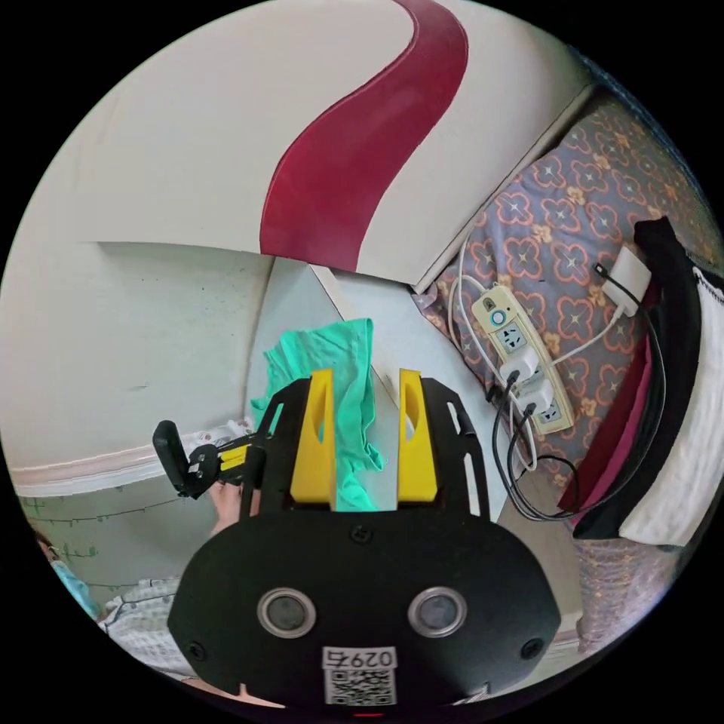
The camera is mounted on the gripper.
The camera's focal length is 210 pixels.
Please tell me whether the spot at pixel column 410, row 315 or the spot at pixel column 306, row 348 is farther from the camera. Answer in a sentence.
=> Between the spot at pixel column 410, row 315 and the spot at pixel column 306, row 348, the object deeper in the scene is the spot at pixel column 410, row 315.
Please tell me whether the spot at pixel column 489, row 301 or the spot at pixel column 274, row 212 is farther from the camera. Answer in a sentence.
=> Between the spot at pixel column 489, row 301 and the spot at pixel column 274, row 212, the object deeper in the scene is the spot at pixel column 489, row 301.
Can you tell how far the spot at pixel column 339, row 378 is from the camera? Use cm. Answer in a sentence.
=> From the viewpoint of this photo, the spot at pixel column 339, row 378 is 24.9 cm away.
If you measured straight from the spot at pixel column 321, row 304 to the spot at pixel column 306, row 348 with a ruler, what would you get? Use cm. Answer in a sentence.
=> The estimated distance from the spot at pixel column 306, row 348 to the spot at pixel column 321, row 304 is 7.1 cm.
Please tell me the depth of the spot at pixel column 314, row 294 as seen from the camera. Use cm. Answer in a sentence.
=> The spot at pixel column 314, row 294 appears at a camera distance of 27.3 cm.
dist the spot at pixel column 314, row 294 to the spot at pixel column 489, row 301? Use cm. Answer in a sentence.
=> Going straight from the spot at pixel column 314, row 294 to the spot at pixel column 489, row 301 covers 27.0 cm.
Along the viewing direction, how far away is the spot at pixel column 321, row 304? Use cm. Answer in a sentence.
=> Seen from the camera, the spot at pixel column 321, row 304 lies at a depth of 26.5 cm.
